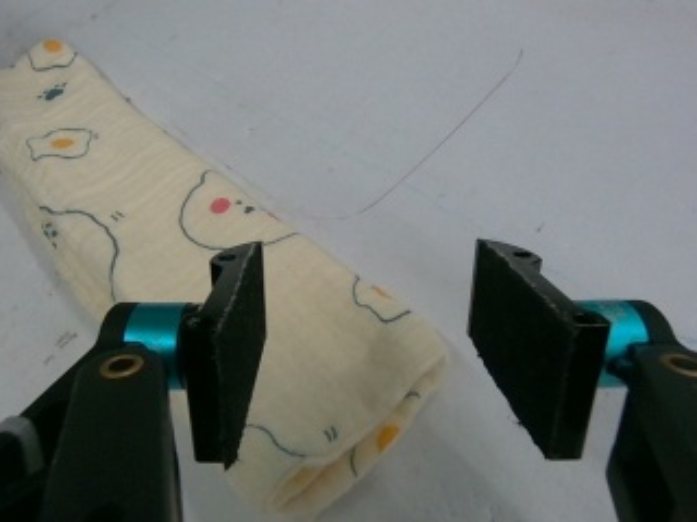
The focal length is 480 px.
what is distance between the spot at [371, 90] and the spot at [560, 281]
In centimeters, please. Somewhere around 12.6 centimeters.
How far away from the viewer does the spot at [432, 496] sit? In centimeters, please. Around 13.3 centimeters.
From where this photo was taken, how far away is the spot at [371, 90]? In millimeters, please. Close to 227 millimeters.
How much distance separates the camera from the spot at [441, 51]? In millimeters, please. 234 millimeters.
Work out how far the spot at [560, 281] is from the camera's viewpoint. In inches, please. About 6.3 inches from the camera.
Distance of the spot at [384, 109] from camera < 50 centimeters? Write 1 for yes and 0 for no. 1
